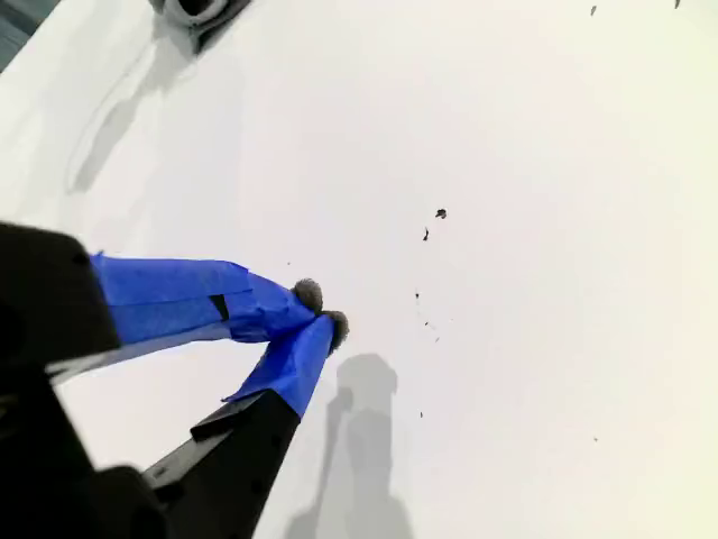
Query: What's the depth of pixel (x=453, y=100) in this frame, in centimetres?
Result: 17.2 cm, roughly.
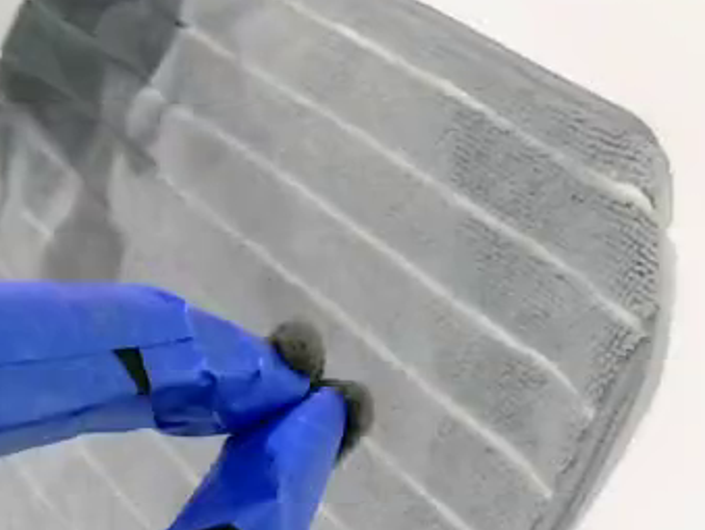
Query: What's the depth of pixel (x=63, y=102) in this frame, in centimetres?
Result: 37.4 cm, roughly.
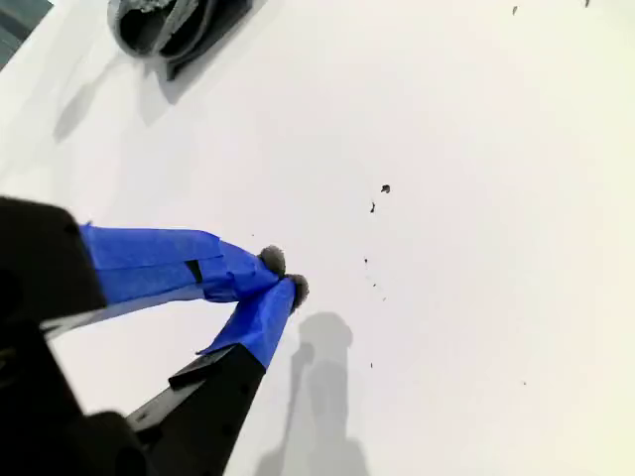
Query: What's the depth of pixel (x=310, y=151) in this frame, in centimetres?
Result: 19.2 cm, roughly.
